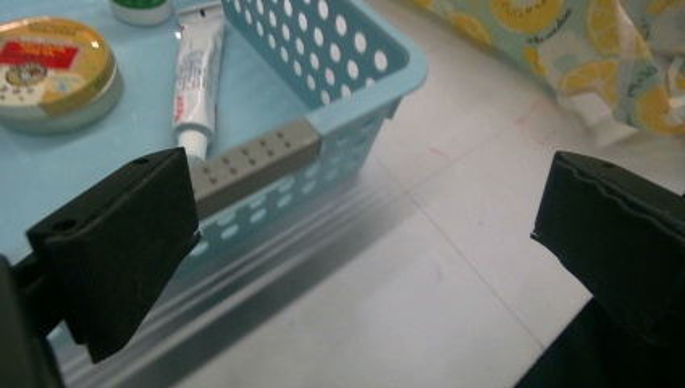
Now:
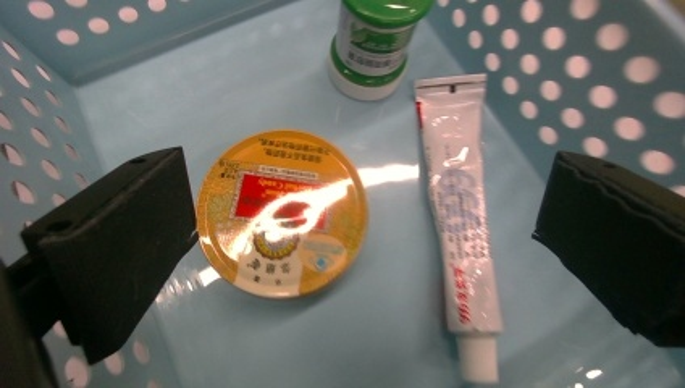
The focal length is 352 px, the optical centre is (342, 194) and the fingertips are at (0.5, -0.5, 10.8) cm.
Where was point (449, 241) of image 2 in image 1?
[178, 85]
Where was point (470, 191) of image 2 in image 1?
[199, 58]
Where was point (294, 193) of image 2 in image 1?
[49, 50]
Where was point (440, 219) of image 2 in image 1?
[177, 77]
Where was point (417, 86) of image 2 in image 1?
[178, 13]
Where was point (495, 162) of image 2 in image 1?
[238, 59]
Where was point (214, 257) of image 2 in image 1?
out of view
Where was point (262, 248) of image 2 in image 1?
[12, 79]
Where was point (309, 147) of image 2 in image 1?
[67, 27]
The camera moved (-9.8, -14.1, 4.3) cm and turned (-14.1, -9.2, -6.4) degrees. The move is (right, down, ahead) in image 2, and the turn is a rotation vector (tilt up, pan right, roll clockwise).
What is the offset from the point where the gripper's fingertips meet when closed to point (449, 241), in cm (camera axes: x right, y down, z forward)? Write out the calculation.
In image 1: (178, 85)
Lens distortion: small
Corrected for the turn = (178, 85) rotated by (14.1, 9.2, 6.4) degrees = (246, -26)
Parallax in y = -26 - 241 = -267 px
Pixels from centre = -26 - 194 = -220 px
Depth = (focal length × move down - pixels from centre × move ahead) / parallax = (352 × (-14.1) - (-220) × 4.3) / (-267) = (-4963.2 - (-946)) / (-267) = -4017.2 / (-267) = 15.0 cm
Right of the camera = (x - centre x) × depth / focal length = (449 - 342) × 15.0 / 352 = 4.6 cm
Down from the camera = (y - centre y) × depth / focal length = (241 - 194) × 15.0 / 352 = 2.0 cm
Offset = (right, down, depth) - fingertips = (4.6, 2.0, 15.0) - (0.5, -0.5, 10.8) = (4.1, 2.5, 4.2) cm
Between the fingers? no
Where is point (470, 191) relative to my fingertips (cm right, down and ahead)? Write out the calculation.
In image 1: (199, 58)
Lens distortion: small
Corrected for the turn = (199, 58) rotated by (14.1, 9.2, 6.4) degrees = (268, -58)
Parallax in y = -58 - 191 = -249 px
Pixels from centre = -58 - 194 = -252 px
Depth = (focal length × move down - pixels from centre × move ahead) / parallax = (352 × (-14.1) - (-252) × 4.3) / (-249) = (-4963.2 - (-1083.6)) / (-249) = -3879.6 / (-249) = 15.6 cm
Right of the camera = (x - centre x) × depth / focal length = (470 - 342) × 15.6 / 352 = 5.7 cm
Down from the camera = (y - centre y) × depth / focal length = (191 - 194) × 15.6 / 352 = -0.1 cm
Offset = (right, down, depth) - fingertips = (5.7, -0.1, 15.6) - (0.5, -0.5, 10.8) = (5.2, 0.4, 4.8) cm
Between the fingers? no
